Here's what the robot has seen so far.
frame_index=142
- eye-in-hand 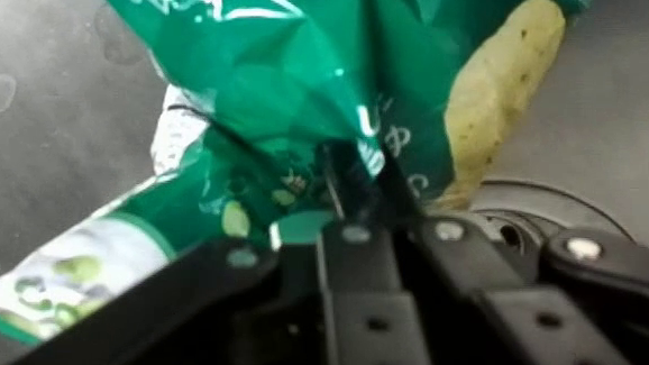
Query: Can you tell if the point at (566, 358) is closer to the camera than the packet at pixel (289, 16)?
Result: yes
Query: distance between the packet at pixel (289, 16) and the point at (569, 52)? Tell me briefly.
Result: Estimated: 15.3 centimetres.
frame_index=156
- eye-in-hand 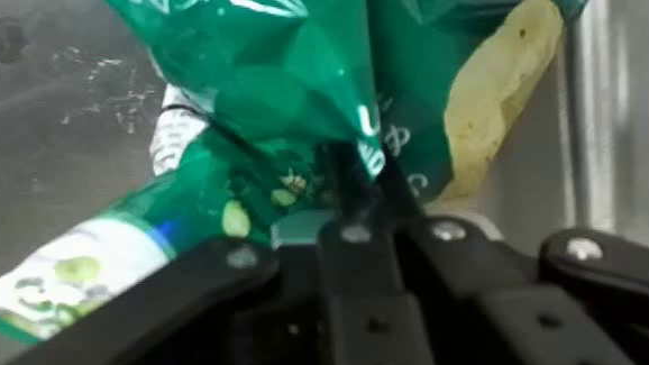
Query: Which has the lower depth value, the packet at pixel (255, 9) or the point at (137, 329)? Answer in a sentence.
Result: The nearer one is the point at (137, 329).
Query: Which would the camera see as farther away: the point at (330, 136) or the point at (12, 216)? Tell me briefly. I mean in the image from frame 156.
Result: Looks like the point at (12, 216).
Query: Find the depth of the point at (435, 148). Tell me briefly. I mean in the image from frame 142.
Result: Roughly 16.2 centimetres from the viewpoint.
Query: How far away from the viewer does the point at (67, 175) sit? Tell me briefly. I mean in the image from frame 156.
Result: Roughly 42.0 centimetres.
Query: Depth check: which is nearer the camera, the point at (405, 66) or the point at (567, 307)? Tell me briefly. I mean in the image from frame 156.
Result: The point at (567, 307), it seems.
